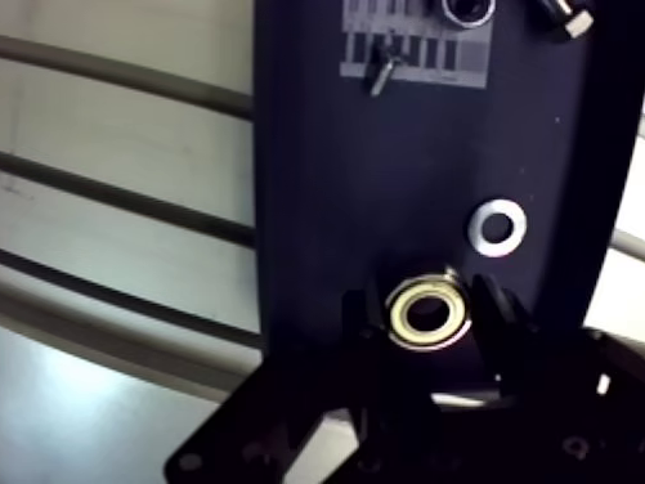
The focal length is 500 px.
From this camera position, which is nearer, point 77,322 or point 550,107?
point 550,107

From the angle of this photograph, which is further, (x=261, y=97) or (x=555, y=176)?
(x=555, y=176)

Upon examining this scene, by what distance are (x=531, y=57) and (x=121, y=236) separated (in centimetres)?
17.5

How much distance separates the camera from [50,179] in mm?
190

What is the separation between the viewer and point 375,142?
17.0 cm

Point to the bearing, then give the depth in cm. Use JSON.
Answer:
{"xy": [429, 314], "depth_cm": 17.7}

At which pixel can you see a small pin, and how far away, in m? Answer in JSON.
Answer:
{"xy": [383, 77], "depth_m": 0.154}

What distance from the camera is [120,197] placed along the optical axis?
7.66 inches

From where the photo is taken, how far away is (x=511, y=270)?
19.2cm

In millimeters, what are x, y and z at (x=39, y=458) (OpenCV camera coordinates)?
(-183, 138, 257)

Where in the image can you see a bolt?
(556,16)

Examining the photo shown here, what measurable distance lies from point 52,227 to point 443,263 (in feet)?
0.548

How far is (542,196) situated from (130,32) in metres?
0.166

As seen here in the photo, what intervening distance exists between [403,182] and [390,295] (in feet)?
0.134

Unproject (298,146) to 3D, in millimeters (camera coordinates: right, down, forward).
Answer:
(-9, -33, 169)

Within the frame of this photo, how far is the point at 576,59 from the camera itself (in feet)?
0.499

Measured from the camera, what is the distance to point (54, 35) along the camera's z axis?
0.157 meters

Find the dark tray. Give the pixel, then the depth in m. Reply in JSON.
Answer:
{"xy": [352, 193], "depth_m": 0.178}

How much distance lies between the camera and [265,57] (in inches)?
5.30

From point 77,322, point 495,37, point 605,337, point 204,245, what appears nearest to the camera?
point 605,337

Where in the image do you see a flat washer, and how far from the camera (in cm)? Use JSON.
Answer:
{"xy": [479, 225], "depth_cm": 18.0}

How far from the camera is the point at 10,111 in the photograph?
6.75 inches
